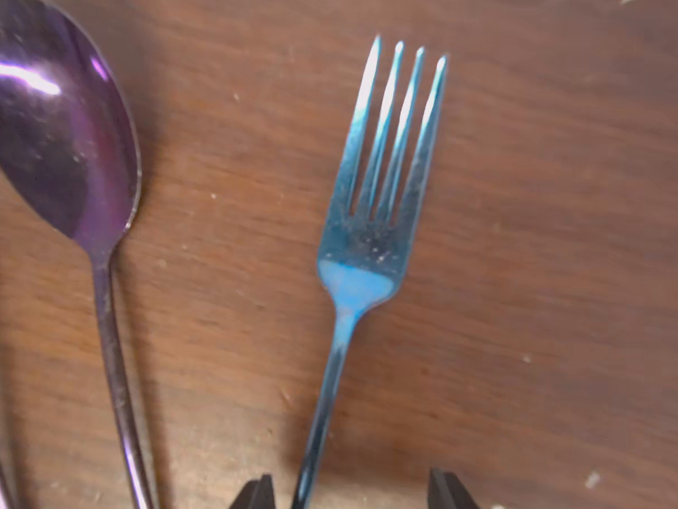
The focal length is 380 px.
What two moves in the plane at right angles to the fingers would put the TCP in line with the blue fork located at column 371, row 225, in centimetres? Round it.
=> 1cm right and 6cm up, then it's aligned.
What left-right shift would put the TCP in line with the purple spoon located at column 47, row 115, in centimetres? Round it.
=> Estimate: 7cm left.
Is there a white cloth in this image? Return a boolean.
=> False
